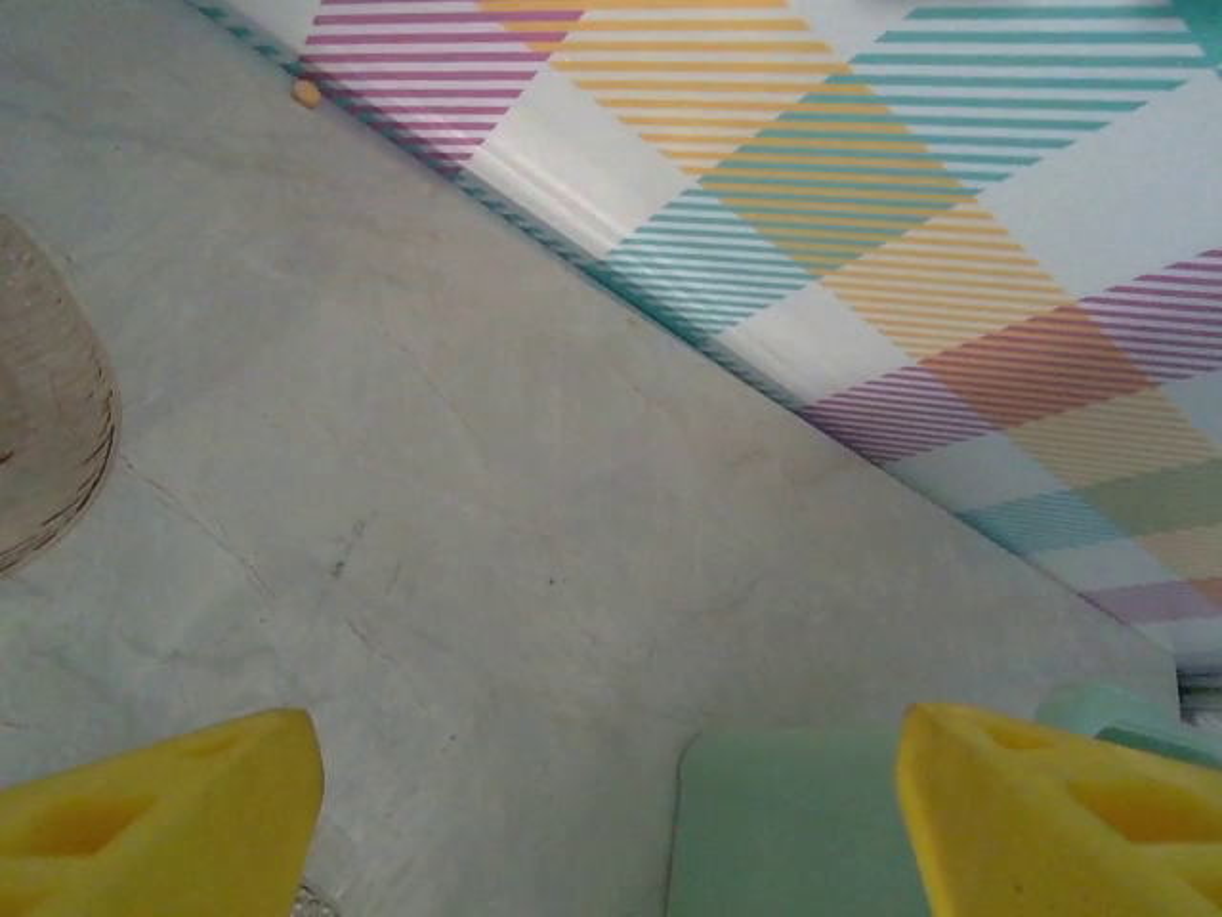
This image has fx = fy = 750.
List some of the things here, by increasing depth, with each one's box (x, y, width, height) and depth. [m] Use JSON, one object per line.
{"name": "round woven basket", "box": [0, 214, 118, 361], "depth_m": 0.255}
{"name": "green plastic container", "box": [668, 684, 554, 233], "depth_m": 0.278}
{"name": "small orange object", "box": [292, 80, 31, 29], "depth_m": 0.342}
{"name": "colorful checkered tablecloth", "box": [193, 0, 1029, 642], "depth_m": 0.352}

